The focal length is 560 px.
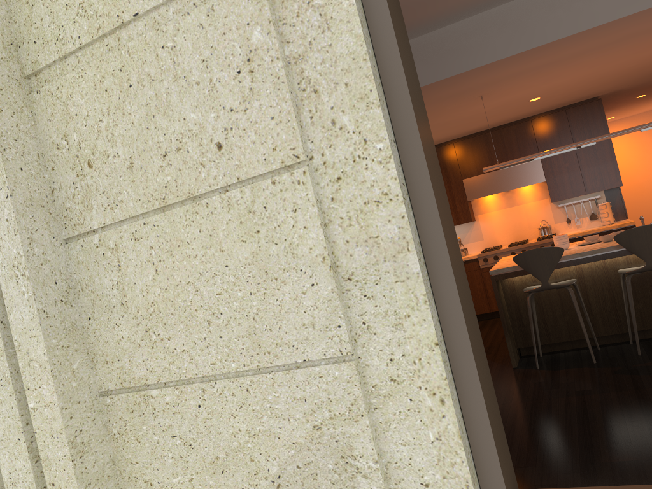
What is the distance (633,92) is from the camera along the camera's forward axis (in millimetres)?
7808

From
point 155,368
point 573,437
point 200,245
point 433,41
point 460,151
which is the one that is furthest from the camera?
point 460,151

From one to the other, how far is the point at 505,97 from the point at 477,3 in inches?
74.2

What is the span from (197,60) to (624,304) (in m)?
4.64

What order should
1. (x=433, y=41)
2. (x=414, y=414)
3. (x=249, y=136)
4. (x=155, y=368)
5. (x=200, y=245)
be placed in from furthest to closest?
(x=433, y=41) > (x=155, y=368) > (x=200, y=245) > (x=249, y=136) > (x=414, y=414)

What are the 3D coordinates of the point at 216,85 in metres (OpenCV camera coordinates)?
(-0.31, -0.46, 1.61)

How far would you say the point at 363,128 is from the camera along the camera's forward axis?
1.46 m

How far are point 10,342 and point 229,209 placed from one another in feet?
3.09

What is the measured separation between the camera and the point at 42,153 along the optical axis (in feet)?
6.36

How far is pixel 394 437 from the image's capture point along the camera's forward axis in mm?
1500

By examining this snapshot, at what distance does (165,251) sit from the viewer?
174 cm

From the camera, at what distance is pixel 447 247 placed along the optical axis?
146 cm

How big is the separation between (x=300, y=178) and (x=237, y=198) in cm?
21

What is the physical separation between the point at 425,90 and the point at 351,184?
12.1 feet

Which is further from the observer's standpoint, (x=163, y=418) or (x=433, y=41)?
(x=433, y=41)

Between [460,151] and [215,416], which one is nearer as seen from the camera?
[215,416]

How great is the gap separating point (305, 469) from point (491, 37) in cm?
394

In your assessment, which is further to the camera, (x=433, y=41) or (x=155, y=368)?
(x=433, y=41)

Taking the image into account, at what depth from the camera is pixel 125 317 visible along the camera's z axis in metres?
1.84

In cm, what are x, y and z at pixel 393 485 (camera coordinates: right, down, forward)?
(18, 65, 151)

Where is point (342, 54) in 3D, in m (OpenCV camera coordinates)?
(0.04, -0.49, 1.47)

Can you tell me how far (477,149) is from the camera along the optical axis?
800 centimetres

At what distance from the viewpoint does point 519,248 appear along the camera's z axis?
7.54 m
